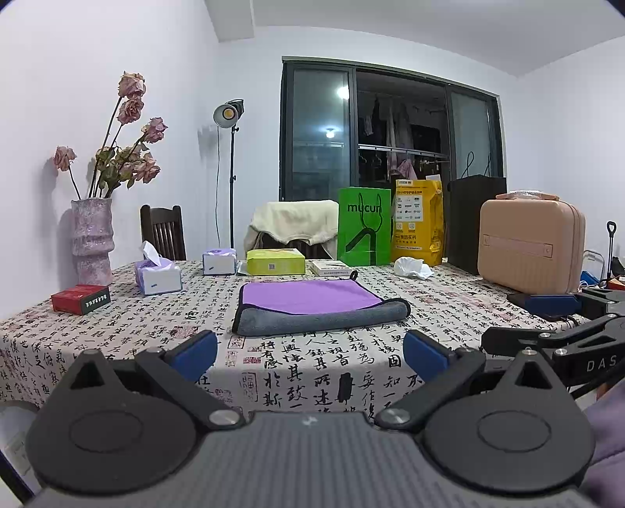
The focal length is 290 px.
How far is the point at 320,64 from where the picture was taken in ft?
7.282

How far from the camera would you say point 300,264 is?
840 millimetres

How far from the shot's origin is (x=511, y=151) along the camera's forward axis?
247.7 centimetres

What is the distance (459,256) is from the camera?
94.7cm

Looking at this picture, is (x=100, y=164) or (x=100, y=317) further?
(x=100, y=164)

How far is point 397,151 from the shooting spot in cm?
330.3

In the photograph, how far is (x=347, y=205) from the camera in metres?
0.954

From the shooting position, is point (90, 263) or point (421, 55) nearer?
point (90, 263)

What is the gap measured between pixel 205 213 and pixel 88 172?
140.7cm

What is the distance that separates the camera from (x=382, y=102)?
336.5 centimetres

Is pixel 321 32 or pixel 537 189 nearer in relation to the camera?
pixel 321 32

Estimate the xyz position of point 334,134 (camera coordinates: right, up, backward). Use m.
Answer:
(0.205, 1.103, -2.392)

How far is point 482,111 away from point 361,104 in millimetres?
1580

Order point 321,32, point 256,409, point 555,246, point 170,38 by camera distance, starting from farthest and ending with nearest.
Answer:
point 321,32
point 170,38
point 555,246
point 256,409

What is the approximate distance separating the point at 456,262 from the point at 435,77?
2363mm

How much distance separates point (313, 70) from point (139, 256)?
2.204 m

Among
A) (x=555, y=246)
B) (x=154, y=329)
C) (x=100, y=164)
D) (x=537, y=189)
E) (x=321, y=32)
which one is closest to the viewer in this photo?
(x=154, y=329)

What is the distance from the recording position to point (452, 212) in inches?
39.72

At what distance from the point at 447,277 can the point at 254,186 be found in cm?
180.2

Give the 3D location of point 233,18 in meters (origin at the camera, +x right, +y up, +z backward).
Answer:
(-0.632, 1.960, -1.689)

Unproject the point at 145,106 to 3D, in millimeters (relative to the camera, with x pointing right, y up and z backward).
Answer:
(-726, 671, -995)

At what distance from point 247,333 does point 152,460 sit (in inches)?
15.10

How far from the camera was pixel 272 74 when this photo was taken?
2143 mm
